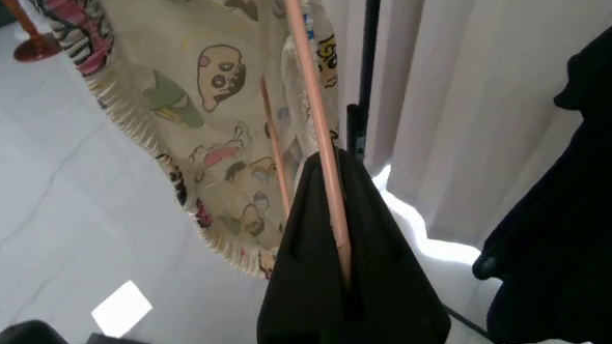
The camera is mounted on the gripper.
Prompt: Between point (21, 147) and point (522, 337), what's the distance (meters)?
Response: 2.234 metres

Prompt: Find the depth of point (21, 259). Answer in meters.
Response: 1.306 metres

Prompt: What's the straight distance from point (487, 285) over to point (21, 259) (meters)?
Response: 1.743 metres

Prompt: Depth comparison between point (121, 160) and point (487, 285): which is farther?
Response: Point (121, 160)

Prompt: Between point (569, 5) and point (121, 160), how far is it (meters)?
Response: 1.681 metres

